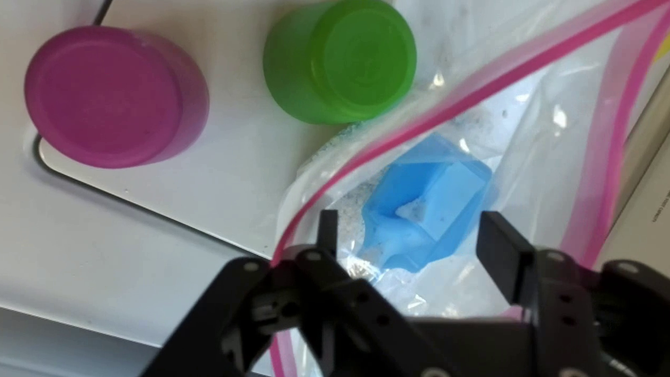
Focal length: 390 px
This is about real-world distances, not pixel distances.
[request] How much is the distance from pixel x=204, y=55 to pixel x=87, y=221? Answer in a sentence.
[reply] They're about 125 millimeters apart.
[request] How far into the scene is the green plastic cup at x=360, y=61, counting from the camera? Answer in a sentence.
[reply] The green plastic cup at x=360, y=61 sits about 182 millimeters away.
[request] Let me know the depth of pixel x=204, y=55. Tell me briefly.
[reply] Somewhere near 239 millimeters.
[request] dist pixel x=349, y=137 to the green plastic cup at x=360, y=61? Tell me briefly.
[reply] Just about 81 millimeters.
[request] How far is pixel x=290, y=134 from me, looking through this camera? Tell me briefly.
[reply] 268 millimeters, roughly.
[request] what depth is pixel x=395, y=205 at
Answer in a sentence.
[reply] I'd say 271 millimeters.
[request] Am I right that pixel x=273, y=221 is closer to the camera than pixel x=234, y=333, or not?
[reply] nope
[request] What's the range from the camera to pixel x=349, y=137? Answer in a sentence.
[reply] It's 259 millimeters away.
